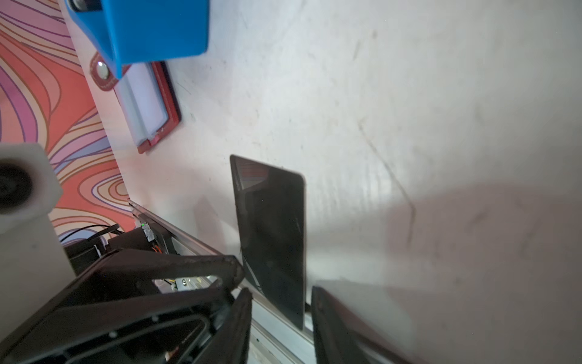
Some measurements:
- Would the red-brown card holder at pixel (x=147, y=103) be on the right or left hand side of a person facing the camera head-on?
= right
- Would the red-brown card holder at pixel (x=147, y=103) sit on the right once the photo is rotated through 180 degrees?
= yes
